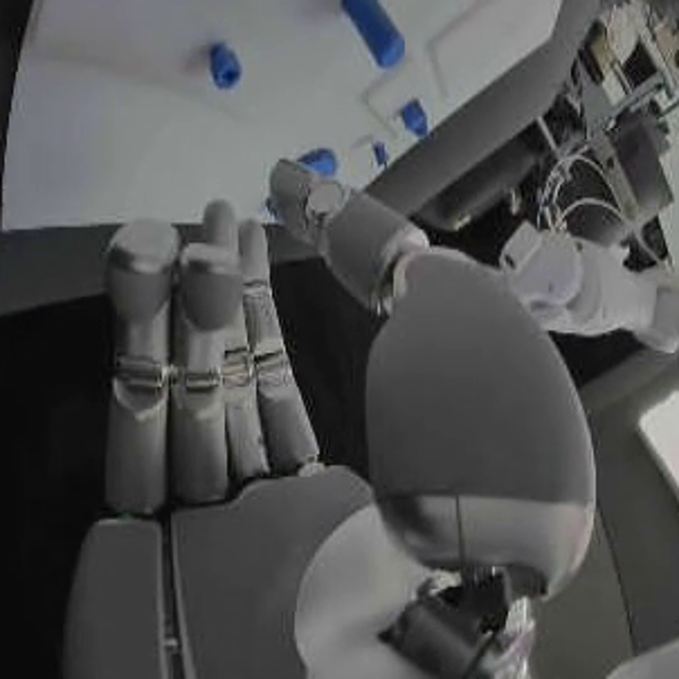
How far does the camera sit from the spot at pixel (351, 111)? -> approx. 23 centimetres
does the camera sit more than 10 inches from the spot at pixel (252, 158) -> nope
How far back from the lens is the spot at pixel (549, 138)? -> approx. 95 centimetres
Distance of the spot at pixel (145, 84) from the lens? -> approx. 10 centimetres
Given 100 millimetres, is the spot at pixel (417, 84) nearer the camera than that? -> nope
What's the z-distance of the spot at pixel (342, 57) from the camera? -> approx. 16 centimetres
